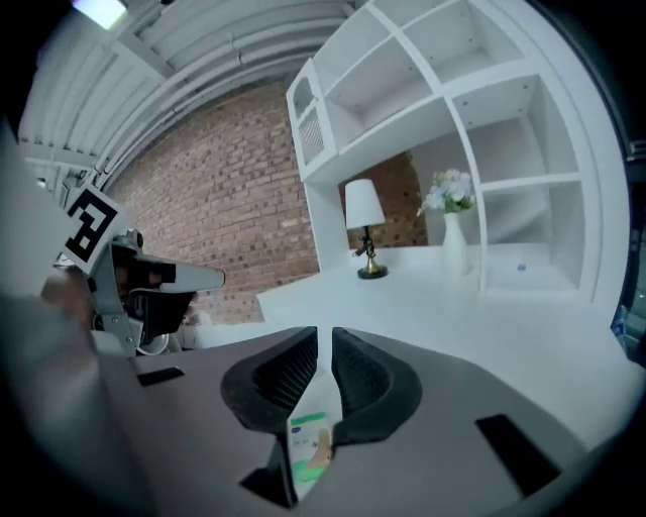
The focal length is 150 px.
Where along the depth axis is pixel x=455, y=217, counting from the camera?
Somewhere near 390 millimetres.
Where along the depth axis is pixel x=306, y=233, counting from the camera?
Somewhere near 1065 millimetres.
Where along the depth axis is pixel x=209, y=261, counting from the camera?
Somewhere near 1112 millimetres.
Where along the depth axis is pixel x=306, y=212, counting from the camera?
Somewhere near 1044 millimetres.
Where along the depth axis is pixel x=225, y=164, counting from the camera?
Somewhere near 1000 millimetres.
